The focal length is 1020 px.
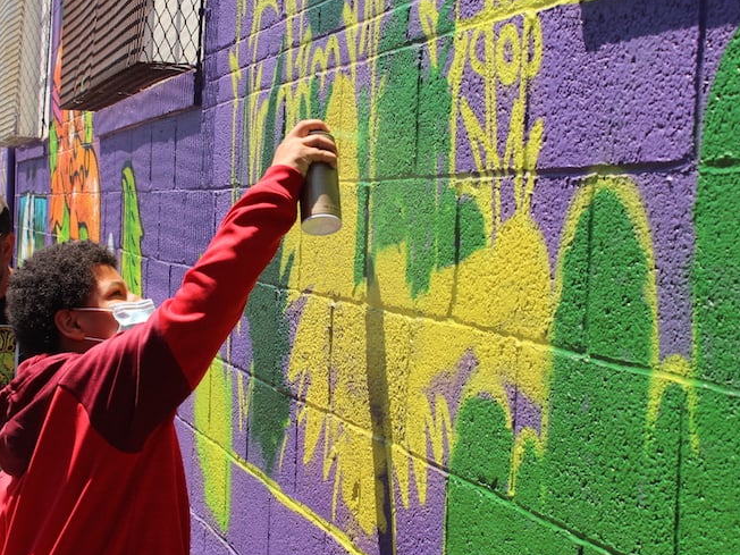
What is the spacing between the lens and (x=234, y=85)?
3.85 m

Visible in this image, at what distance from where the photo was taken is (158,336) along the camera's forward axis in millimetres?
2050

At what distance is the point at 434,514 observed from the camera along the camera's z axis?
2.46 meters

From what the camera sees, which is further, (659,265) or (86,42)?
(86,42)

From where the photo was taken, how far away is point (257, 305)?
11.8 ft

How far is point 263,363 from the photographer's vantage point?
3528mm

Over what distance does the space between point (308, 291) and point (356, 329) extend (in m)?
0.40

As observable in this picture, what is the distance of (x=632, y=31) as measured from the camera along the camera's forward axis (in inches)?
74.0

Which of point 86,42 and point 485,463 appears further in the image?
point 86,42

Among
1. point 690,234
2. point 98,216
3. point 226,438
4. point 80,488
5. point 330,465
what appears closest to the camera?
point 690,234

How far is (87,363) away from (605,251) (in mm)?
1070

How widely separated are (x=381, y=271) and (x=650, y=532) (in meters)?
1.13

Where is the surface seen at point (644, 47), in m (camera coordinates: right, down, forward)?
(0.48, -0.41, 1.85)

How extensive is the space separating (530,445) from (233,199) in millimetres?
2012

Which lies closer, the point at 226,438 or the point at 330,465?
the point at 330,465

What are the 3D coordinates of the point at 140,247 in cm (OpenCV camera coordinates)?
(-114, -15, 501)

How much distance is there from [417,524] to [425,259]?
0.66 m

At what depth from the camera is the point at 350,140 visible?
9.53ft

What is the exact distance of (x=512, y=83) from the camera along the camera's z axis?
2184 millimetres

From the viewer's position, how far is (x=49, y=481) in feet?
7.11

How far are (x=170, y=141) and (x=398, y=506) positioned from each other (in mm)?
2494

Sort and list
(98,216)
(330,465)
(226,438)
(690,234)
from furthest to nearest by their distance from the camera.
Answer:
(98,216) > (226,438) > (330,465) > (690,234)

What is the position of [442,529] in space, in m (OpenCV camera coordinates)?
(0.17, 0.59, 2.42)
